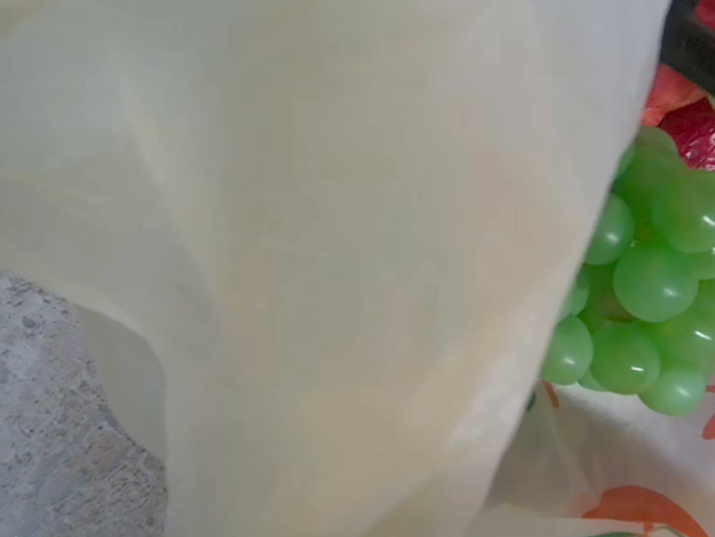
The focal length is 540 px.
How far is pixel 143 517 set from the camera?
0.13m

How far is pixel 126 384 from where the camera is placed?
13.4 centimetres

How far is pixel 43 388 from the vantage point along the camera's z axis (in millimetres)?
130

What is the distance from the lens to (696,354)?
0.14m

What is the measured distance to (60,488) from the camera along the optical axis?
0.13 meters

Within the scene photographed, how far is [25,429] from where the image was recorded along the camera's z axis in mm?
129

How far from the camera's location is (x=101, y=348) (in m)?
0.13

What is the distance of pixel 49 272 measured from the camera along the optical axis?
13.2cm

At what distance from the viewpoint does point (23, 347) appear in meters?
0.13
